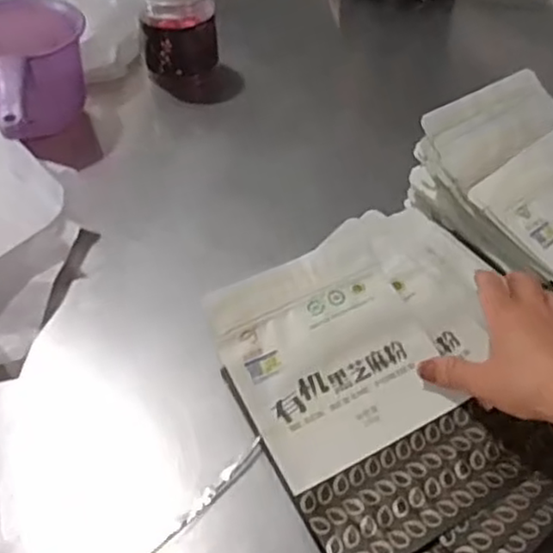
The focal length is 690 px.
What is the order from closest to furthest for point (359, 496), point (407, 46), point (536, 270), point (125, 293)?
point (359, 496)
point (536, 270)
point (125, 293)
point (407, 46)

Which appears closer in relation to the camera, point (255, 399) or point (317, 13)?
point (255, 399)

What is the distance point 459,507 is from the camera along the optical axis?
1.362 feet

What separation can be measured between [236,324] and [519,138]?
0.997 ft

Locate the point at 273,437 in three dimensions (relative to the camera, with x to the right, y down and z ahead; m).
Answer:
(-0.001, 0.105, 0.460)

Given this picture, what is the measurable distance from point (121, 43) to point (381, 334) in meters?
0.520

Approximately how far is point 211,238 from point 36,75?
241 mm

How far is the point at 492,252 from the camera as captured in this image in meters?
0.560

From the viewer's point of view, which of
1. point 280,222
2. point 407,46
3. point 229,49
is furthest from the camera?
point 407,46

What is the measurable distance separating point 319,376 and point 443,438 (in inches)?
3.63

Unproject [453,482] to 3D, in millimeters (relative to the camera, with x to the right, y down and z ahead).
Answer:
(110, 127, 429)

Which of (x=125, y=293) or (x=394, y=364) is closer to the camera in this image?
(x=394, y=364)

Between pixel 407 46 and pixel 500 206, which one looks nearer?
pixel 500 206

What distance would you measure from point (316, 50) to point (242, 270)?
851 millimetres

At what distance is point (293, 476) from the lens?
0.442 meters

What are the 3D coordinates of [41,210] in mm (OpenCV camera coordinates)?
(-189, -54, 573)

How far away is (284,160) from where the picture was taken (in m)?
0.733

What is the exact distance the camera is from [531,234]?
0.542m

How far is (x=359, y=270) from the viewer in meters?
0.523

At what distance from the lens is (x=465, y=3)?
1.064 meters

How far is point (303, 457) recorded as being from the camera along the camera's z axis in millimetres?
449

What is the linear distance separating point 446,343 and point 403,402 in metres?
0.058

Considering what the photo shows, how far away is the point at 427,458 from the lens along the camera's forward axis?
0.443 meters
